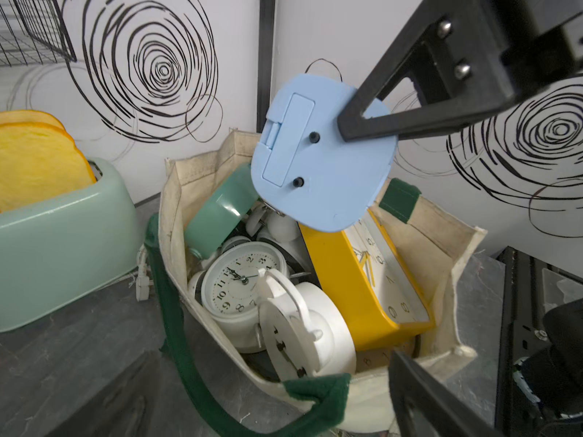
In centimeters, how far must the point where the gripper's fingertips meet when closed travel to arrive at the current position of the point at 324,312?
10.3

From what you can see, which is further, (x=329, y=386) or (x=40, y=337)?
(x=40, y=337)

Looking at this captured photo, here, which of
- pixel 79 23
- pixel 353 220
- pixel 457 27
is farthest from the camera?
pixel 79 23

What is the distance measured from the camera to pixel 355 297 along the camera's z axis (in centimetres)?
20.1

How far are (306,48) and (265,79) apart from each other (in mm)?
152

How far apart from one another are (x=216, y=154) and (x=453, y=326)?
0.26 meters

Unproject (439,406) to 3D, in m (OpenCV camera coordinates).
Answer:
(0.039, 0.047, 0.068)

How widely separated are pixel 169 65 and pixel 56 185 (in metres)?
0.36

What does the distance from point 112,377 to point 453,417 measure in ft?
1.27

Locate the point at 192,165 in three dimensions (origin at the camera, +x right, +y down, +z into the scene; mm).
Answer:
(-108, -54, 257)

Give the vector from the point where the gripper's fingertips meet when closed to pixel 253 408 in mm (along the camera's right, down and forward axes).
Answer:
(-42, 170, 204)

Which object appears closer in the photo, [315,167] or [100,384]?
[315,167]

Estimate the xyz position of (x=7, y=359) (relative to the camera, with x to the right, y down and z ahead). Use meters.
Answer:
(-0.377, 0.175, 0.294)

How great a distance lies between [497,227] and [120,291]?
77.4cm

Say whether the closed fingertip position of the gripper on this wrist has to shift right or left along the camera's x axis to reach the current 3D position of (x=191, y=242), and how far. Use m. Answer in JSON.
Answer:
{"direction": "left", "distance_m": 0.107}

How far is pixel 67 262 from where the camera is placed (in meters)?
0.32

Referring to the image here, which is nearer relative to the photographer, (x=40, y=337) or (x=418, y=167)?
(x=40, y=337)

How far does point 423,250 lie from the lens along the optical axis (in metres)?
0.27

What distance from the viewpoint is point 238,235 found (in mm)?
336

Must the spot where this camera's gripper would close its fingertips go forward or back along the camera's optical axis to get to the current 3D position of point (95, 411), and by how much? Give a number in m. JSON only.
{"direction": "back", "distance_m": 0.035}

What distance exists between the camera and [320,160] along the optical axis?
0.17m

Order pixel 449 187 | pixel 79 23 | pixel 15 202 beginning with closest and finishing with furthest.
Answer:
pixel 15 202
pixel 79 23
pixel 449 187

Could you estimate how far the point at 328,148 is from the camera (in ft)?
0.55

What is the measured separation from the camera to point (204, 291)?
27.1 cm

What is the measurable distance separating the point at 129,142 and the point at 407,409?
0.63 metres

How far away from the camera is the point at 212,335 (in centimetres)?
14.3

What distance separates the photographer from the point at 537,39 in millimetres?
116
